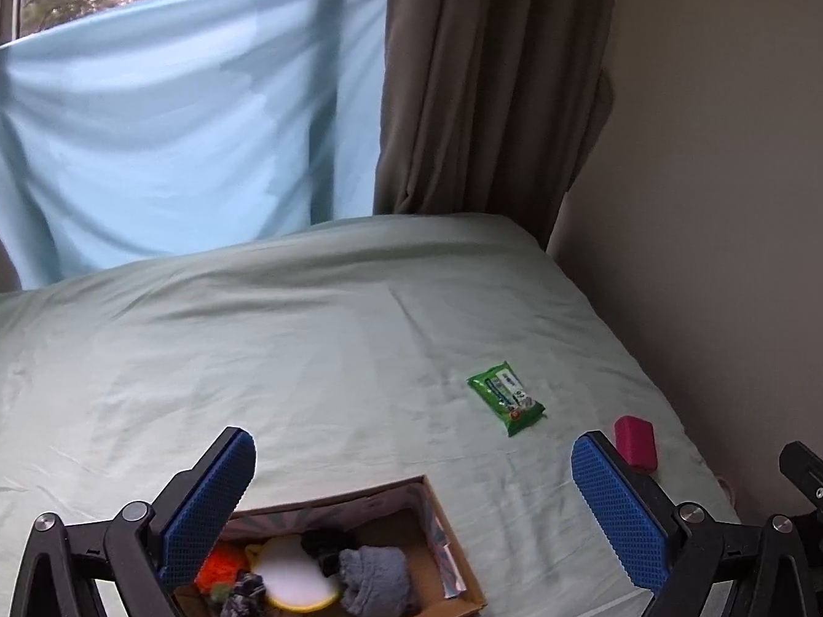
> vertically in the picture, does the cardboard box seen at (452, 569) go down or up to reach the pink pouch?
Up.
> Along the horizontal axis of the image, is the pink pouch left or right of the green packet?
Right.
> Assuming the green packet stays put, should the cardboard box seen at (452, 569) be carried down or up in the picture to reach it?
Up.
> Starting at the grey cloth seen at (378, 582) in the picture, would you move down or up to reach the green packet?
Up.
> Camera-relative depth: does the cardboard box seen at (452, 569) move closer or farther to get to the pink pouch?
Farther.
